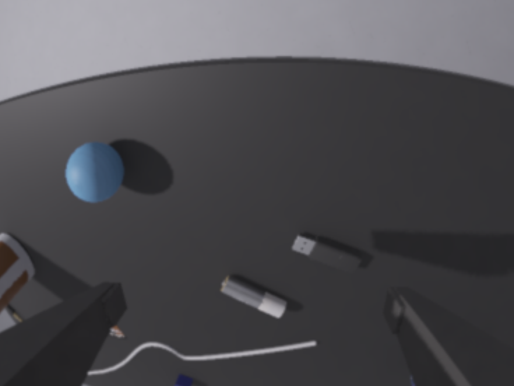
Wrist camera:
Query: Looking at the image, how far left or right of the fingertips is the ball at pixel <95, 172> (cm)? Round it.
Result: Just about 10 cm left.
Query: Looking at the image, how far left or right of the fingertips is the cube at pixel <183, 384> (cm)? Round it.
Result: Just about 11 cm left.
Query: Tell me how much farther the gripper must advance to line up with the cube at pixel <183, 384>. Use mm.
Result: Roughly 157 mm.
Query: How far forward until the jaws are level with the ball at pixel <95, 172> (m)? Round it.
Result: About 0.07 m.
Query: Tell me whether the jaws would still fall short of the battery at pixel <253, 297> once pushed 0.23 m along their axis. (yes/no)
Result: No
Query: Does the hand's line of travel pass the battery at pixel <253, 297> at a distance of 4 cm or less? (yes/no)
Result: No
